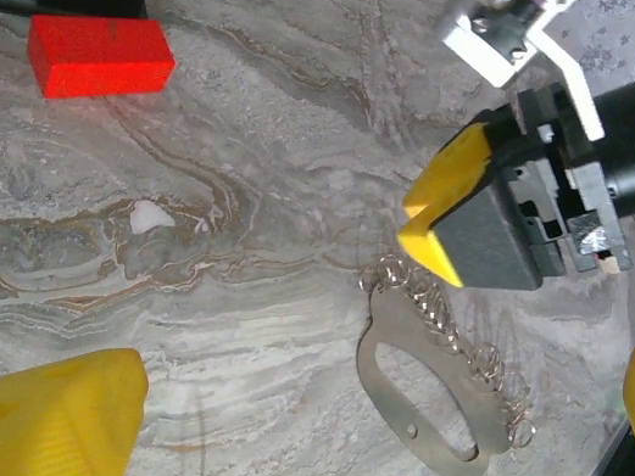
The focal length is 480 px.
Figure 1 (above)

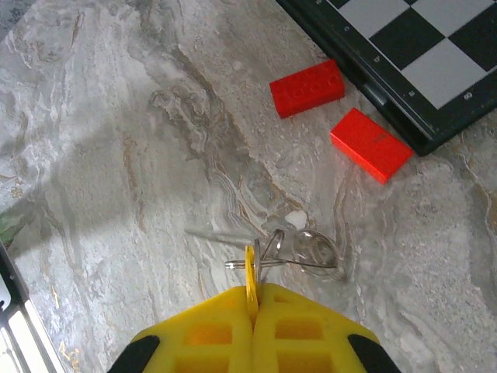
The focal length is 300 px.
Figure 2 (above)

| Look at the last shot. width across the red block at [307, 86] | 35 mm |
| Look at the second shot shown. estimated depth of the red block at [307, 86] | 274 mm |
